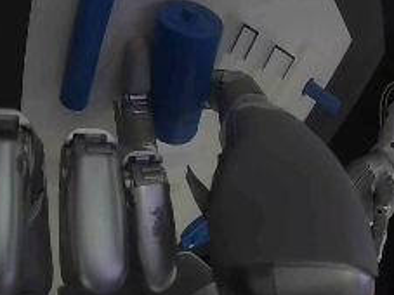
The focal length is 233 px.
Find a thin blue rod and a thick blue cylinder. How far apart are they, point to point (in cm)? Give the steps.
Thin blue rod: at (87, 37), depth ≈ 8.8 cm
Thick blue cylinder: at (183, 65), depth ≈ 10.4 cm
Offset in the image plane ≈ 3.9 cm
Depth offset = 10.4 - 8.8 = 1.6 cm
Distance = √(offset in the image plane² + depth offset²) = √(3.9² + 1.6²) = 4.2 cm
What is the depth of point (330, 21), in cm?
22.7
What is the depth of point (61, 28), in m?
0.09
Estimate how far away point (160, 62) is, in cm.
10.8
